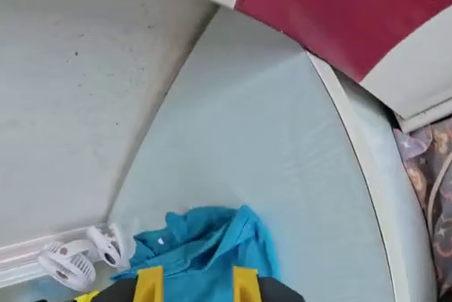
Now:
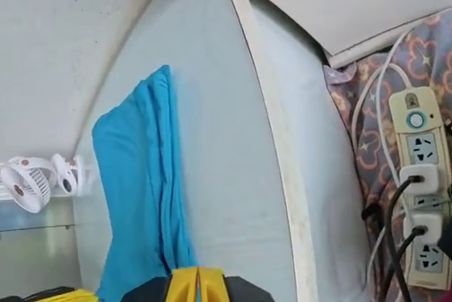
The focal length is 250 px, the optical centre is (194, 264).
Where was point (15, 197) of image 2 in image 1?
[59, 279]
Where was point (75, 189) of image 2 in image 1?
[119, 261]
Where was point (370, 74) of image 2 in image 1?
[450, 147]
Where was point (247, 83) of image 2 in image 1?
[379, 293]
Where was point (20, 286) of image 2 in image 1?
out of view
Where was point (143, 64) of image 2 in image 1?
[195, 167]
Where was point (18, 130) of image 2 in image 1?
[46, 214]
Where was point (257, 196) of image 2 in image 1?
out of view
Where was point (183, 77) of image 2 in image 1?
[272, 226]
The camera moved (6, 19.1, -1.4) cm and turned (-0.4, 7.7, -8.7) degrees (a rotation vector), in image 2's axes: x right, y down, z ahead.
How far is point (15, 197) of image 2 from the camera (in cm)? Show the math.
Same point in image 1: (59, 279)
Lens distortion: too large to triangulate
Depth ≈ 68.7 cm
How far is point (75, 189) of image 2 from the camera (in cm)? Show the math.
Same point in image 1: (119, 261)
Lens distortion: too large to triangulate
Depth ≈ 75.1 cm
